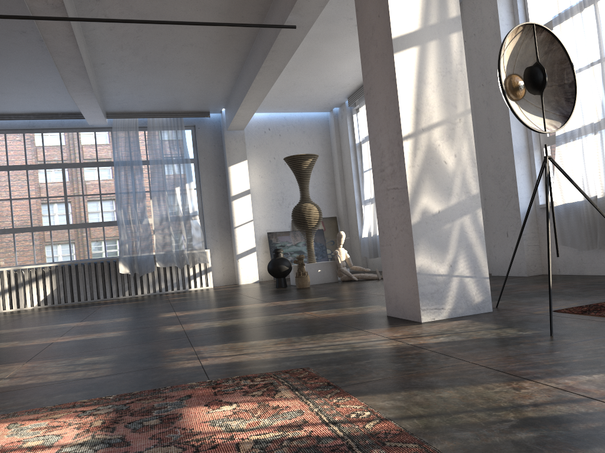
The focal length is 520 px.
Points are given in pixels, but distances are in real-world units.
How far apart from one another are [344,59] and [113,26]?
3.97 m

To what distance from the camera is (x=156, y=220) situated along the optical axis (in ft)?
37.0

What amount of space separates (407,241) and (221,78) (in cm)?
717

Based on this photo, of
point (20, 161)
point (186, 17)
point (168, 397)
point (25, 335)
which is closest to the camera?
point (168, 397)

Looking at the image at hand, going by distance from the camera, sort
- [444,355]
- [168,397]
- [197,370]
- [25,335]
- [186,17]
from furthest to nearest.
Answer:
[186,17] > [25,335] > [197,370] > [444,355] > [168,397]

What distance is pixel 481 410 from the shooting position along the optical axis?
5.57 ft

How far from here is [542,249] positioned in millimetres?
6492

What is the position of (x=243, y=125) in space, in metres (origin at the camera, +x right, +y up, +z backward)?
(-1.79, 2.45, -11.44)

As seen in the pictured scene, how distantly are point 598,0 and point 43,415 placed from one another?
605 cm

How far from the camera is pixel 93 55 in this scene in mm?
8176

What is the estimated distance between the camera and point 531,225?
6.51 m

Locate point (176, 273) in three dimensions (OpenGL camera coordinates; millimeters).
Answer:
(-3221, -774, -11403)

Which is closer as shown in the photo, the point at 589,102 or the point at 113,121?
the point at 589,102

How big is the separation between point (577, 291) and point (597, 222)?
1463mm

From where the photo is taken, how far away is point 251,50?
856cm

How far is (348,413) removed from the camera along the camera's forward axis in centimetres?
179

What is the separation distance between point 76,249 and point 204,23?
270 inches

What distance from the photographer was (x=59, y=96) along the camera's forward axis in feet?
32.3

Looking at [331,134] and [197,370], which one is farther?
[331,134]

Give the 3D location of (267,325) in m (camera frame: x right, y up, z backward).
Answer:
(-0.47, -0.72, -4.29)

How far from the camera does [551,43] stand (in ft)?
11.6

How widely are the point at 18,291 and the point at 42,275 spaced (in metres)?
0.53
